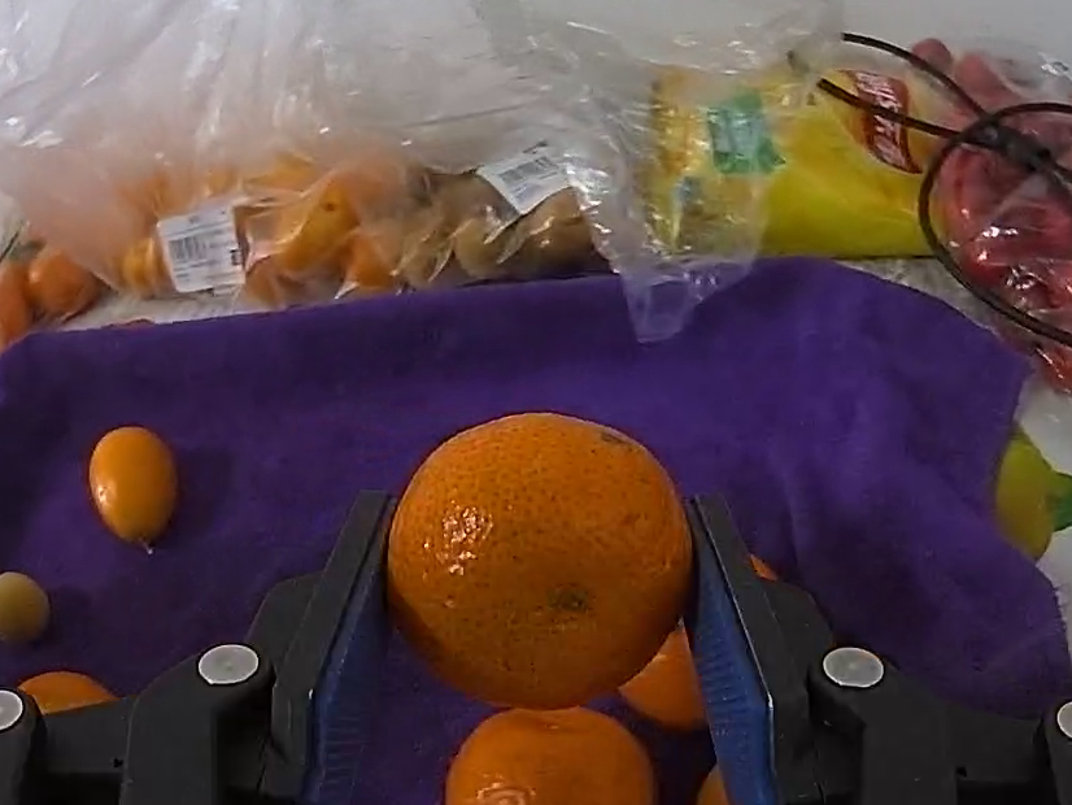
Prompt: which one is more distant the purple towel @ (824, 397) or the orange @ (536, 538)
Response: purple towel

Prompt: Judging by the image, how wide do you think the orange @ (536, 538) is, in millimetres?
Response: 40

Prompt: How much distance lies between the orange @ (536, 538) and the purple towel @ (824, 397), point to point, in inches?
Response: 6

